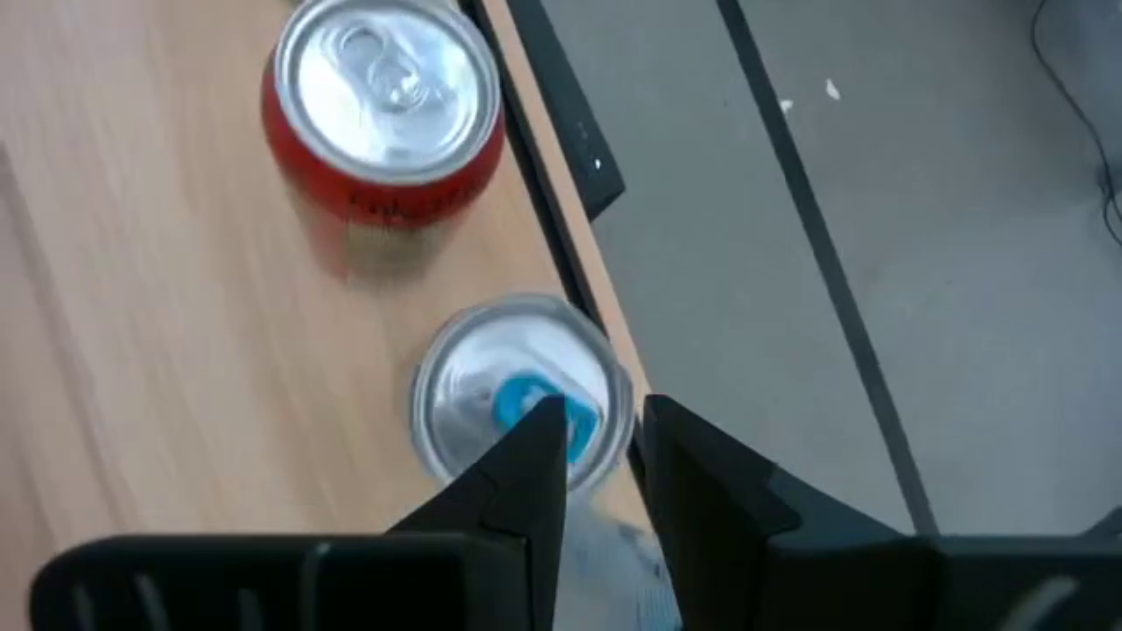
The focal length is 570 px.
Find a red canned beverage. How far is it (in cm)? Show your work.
Location: (379, 85)
Edge pixels: (271, 147), (498, 89)
Size in pixels = √((498 - 271)² + (147 - 89)²) = 234 px
Actual size ≈ 6.0 cm
Distance from the camera = focal length · actual size / size in pixels = 570 · 6.0 / 234 = 14.6 cm
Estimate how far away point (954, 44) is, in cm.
177.4
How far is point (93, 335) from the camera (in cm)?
21.9
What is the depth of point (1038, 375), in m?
1.778
